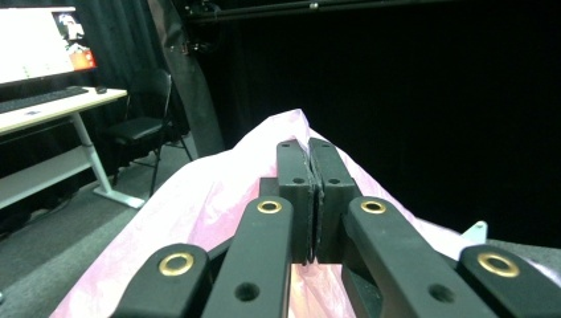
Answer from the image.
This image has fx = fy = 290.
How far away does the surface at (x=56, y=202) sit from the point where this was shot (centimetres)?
About 197.8 cm.
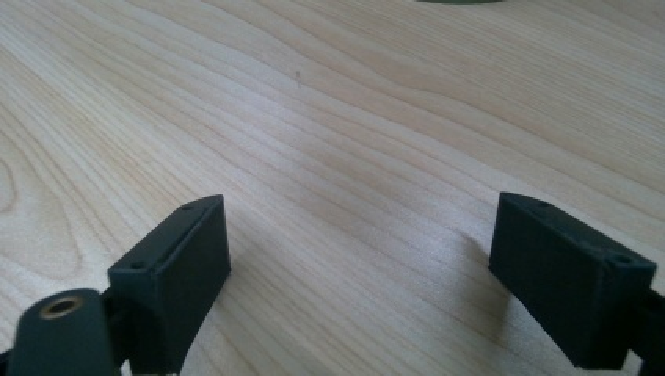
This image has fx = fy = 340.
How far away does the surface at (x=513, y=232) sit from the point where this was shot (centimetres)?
About 7.9 cm.
